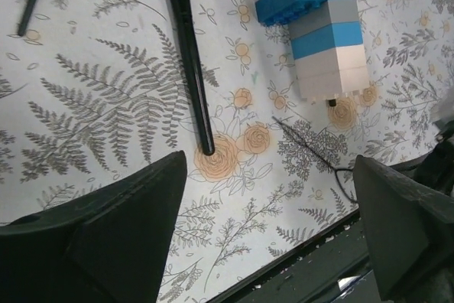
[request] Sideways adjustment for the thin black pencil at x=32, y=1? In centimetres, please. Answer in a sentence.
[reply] Relative to the jaws, the side-to-side position of the thin black pencil at x=32, y=1 is 16.3 centimetres left.
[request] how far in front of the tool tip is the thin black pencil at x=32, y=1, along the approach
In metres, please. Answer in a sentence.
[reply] The forward distance from the fingertips along the gripper's axis to the thin black pencil at x=32, y=1 is 0.125 metres.
